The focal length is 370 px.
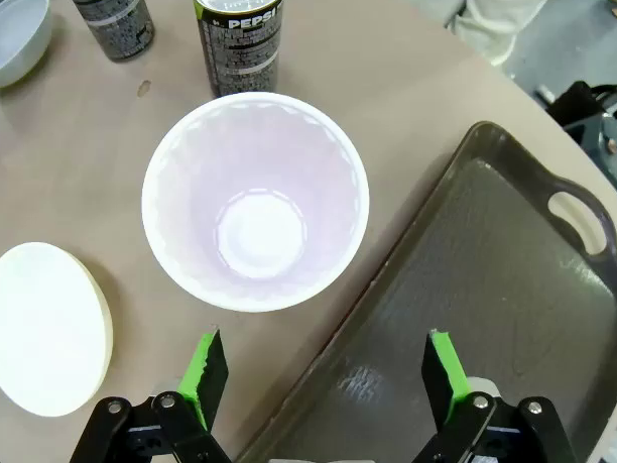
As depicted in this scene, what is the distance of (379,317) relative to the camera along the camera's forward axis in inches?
9.79

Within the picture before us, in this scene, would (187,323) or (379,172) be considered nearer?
(187,323)

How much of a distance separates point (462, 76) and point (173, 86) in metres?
0.254

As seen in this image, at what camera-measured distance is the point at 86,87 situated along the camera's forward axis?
0.260m

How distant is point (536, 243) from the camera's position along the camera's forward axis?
10.81 inches

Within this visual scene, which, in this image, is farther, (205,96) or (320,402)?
(205,96)

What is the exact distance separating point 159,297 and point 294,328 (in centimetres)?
9.7

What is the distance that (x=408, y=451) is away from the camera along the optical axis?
231 mm

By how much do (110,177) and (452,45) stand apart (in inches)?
12.79

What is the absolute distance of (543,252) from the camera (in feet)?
0.899

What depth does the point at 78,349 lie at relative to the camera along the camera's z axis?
0.182m

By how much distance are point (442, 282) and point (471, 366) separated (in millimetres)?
71

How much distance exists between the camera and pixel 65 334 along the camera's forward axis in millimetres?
184

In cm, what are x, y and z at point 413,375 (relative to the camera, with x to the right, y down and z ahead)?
(7.5, 10.4, 24.2)

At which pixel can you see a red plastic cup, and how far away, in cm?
(255, 214), 24.8 cm

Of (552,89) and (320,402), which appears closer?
(320,402)

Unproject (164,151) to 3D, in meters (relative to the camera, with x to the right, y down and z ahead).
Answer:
(-0.064, -0.035, 0.152)

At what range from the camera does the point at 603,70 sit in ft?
4.300
